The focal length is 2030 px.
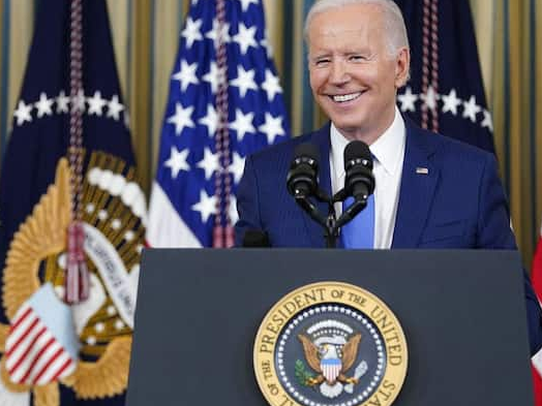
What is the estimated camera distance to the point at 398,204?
434cm

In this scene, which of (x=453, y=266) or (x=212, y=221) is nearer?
(x=453, y=266)

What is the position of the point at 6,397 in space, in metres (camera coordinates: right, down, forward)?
(-1.10, 0.81, 8.47)

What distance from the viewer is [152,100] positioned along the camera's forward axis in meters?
9.54

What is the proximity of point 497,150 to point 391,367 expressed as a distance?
20.5 feet

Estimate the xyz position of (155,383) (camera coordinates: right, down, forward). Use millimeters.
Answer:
(-176, 277, 3104)

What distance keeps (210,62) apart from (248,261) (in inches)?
225

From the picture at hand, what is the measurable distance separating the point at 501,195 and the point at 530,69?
492 cm

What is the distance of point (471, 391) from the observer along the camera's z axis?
301cm

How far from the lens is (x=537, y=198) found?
30.3ft

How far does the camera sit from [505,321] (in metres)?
3.08

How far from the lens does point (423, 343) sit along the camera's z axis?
3056 mm

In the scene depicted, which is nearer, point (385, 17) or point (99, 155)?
point (385, 17)

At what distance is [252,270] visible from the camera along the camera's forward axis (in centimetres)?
314

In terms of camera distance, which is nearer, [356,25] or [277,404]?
[277,404]

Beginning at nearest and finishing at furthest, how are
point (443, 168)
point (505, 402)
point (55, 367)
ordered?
point (505, 402) → point (443, 168) → point (55, 367)

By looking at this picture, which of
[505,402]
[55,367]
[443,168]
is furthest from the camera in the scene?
[55,367]

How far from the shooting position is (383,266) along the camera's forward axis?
3.11 meters

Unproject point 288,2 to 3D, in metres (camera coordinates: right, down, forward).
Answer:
(0.08, -0.95, 9.56)

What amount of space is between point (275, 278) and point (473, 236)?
4.25ft

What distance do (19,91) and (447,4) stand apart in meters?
2.04

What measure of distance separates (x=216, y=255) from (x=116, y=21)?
250 inches

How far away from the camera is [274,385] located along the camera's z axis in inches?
119
